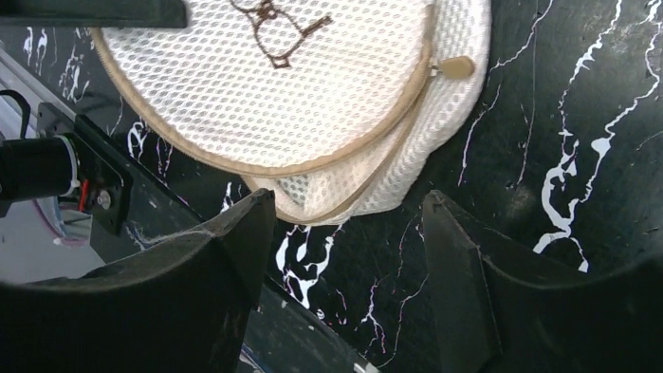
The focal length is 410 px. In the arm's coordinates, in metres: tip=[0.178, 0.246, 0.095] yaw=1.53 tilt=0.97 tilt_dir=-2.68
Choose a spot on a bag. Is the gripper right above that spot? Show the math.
Bag: at (312, 85)
Spot straight below the gripper: (440, 174)
Offset right in the image ≈ -0.048 m
Offset up in the image ≈ 0.046 m
Image right, in the arm's axes = (cos(yaw), sin(yaw)) = (cos(1.53), sin(1.53)) = (0.041, 0.999)
Image up, in the arm's axes = (-sin(yaw), cos(yaw)) = (-0.999, 0.041)
Move = offset right × image right + offset up × image up = -0.048 × (0.041, 0.999) + 0.046 × (-0.999, 0.041) = (-0.048, -0.046) m
Target = tip + move = (0.178, 0.246) + (-0.048, -0.046) = (0.130, 0.200) m
Length of the move = √((-0.048)² + (-0.046)²) = 0.066 m
Lined up (within 0.02 m)? 0.066 ≥ 0.02, so no
